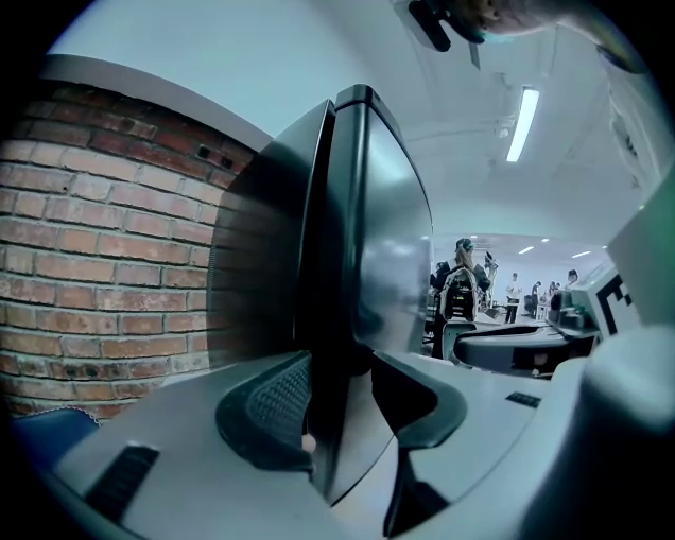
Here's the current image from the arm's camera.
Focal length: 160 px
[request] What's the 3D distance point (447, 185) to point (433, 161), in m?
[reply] 0.75 m.
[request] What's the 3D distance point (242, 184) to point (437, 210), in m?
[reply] 3.44 m.
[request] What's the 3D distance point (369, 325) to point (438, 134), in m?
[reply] 2.35 m.
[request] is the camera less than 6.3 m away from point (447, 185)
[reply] Yes.
